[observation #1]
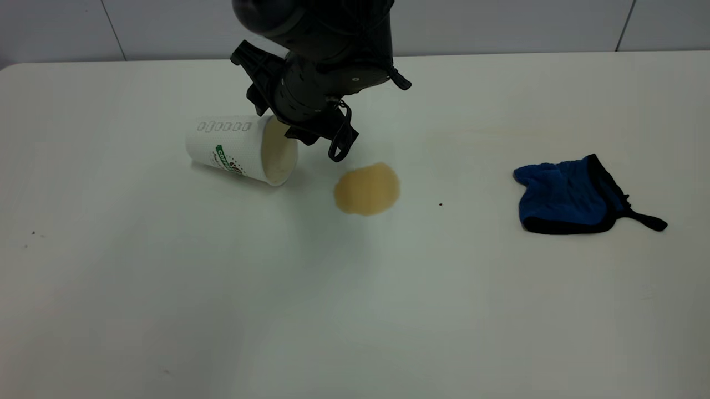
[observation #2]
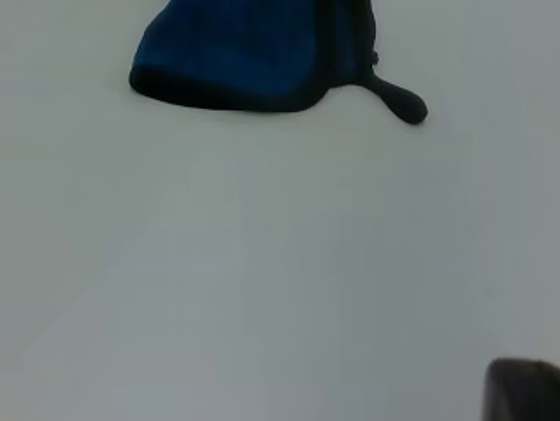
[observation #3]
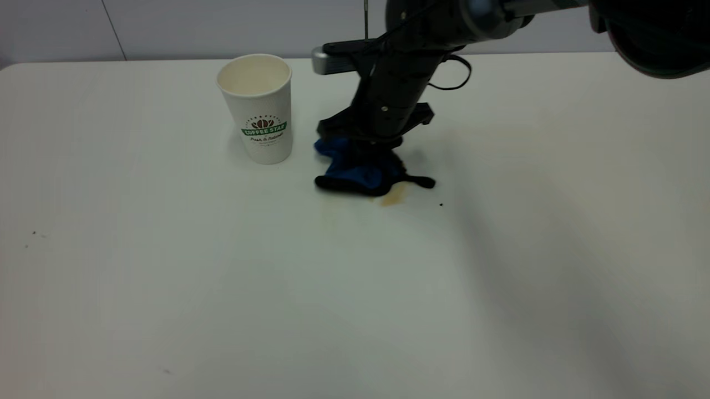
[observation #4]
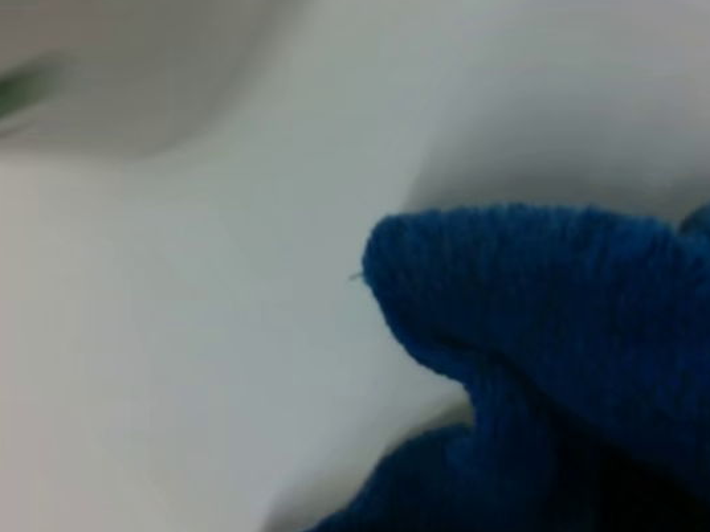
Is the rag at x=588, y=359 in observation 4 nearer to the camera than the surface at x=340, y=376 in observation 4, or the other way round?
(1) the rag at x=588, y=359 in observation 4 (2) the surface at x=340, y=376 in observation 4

1

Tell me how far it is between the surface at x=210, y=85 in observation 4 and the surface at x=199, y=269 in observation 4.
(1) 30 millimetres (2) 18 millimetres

1

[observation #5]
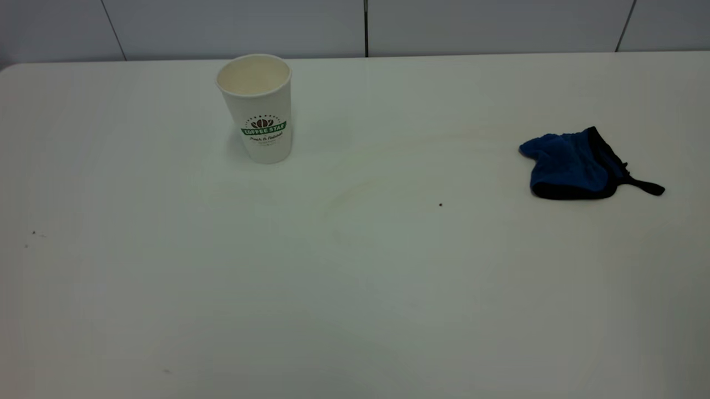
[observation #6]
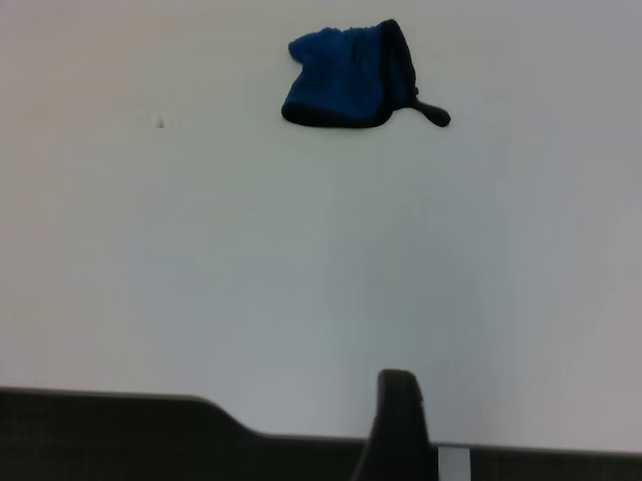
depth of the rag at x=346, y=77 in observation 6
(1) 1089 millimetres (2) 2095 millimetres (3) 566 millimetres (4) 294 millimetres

3

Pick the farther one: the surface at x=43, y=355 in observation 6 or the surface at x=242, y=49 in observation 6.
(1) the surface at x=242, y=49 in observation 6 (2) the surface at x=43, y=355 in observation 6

1

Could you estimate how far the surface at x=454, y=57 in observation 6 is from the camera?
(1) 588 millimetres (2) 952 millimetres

1

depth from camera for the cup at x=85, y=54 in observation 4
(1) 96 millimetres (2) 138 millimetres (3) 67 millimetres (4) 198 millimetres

2

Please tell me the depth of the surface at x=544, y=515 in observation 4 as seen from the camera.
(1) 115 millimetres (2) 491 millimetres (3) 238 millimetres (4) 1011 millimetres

1

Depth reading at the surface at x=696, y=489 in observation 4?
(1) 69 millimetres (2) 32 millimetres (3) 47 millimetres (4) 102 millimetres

4

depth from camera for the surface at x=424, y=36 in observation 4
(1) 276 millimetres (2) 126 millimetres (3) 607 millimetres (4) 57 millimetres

2

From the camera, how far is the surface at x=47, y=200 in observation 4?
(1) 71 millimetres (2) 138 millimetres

2

